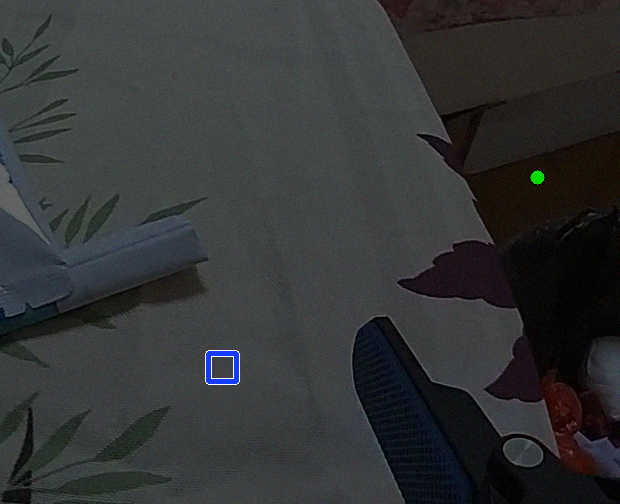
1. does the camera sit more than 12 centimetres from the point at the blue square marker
Yep.
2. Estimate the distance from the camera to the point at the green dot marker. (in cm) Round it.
125
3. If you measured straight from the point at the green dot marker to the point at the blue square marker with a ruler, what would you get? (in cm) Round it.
123
